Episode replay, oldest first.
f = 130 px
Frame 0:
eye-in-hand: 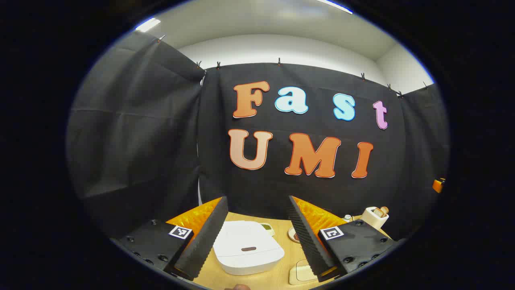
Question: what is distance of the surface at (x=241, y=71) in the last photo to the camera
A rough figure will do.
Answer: 86 cm.

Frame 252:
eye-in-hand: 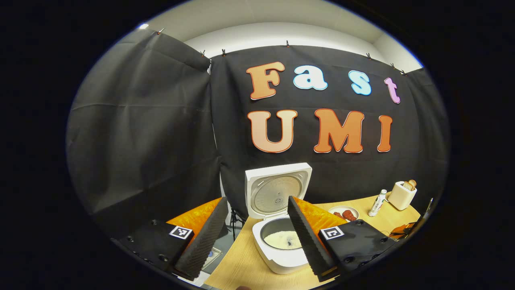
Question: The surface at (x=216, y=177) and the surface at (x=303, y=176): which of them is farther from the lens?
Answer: The surface at (x=216, y=177).

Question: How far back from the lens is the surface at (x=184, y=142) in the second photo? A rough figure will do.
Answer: 61 cm.

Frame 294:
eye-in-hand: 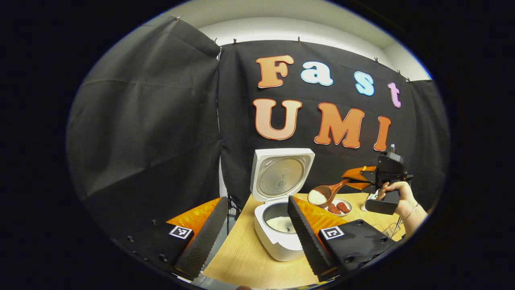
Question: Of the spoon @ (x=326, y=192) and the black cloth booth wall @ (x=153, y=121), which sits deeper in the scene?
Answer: The black cloth booth wall.

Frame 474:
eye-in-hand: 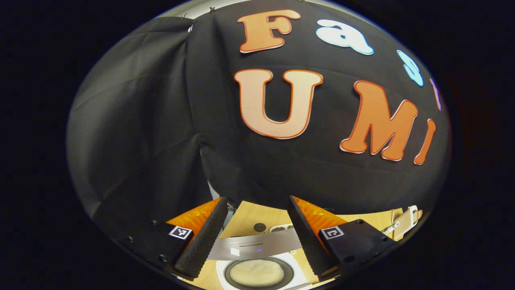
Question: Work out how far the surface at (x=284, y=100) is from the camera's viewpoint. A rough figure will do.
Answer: 37 cm.

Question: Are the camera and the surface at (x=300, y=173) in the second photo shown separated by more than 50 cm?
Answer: No.

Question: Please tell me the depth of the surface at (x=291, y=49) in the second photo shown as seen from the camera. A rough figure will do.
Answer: 66 cm.

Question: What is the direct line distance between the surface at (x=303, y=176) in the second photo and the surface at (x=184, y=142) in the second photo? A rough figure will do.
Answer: 61 cm.

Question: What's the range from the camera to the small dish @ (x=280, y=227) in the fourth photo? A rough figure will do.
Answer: 43 cm.

